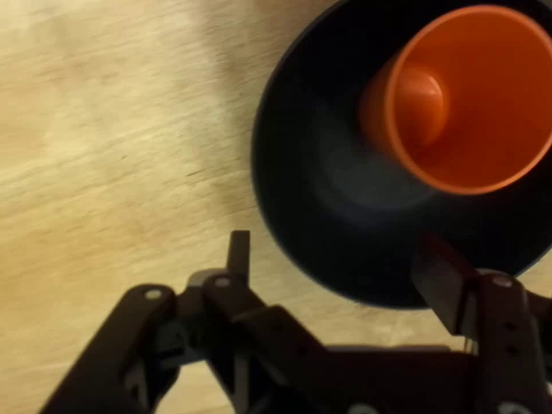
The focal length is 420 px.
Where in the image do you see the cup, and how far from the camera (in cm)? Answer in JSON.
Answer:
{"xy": [486, 104], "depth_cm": 22.7}

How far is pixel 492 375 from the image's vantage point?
0.079m

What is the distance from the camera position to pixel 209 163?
0.290 m

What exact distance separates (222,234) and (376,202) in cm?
11.2

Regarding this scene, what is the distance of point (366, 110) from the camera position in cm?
24.0

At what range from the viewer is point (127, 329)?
97mm

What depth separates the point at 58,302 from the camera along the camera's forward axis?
32.6cm

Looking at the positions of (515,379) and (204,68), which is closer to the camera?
(515,379)

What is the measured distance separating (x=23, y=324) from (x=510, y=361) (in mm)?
358

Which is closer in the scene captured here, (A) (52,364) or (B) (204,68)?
(B) (204,68)

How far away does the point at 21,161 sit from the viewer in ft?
0.951

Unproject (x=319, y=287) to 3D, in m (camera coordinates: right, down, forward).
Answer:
(0.032, 0.061, 0.320)

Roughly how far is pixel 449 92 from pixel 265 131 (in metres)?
0.116

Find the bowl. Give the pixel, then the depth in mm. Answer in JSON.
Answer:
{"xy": [348, 247], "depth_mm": 271}

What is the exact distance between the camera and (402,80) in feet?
0.865

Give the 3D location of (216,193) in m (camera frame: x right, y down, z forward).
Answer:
(-0.042, -0.010, 0.297)

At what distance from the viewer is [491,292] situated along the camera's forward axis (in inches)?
4.63

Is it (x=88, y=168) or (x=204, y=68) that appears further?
(x=88, y=168)

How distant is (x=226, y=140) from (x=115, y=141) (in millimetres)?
76
